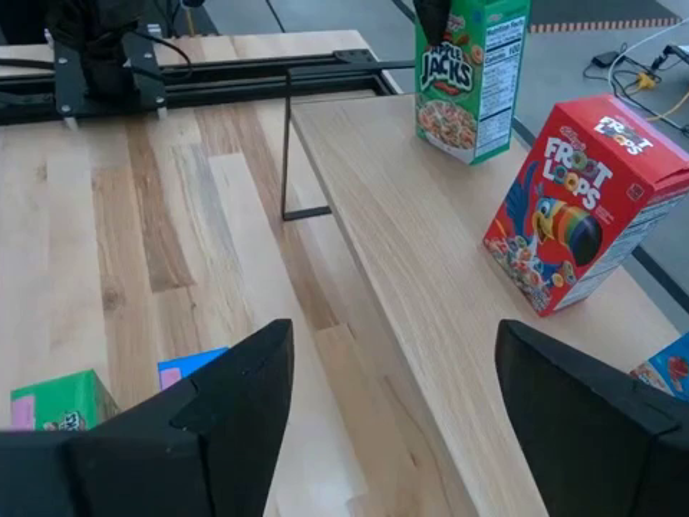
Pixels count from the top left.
the red box at column 605, row 177 how wide
A rough figure will do.
0.08 metres
The length of the red box at column 605, row 177 is what? A rough figure will do.
0.12 metres
Estimate how far the red box at column 605, row 177 lies from the green box at column 468, row 69 in the physical scene. A rough figure will do.
0.14 metres
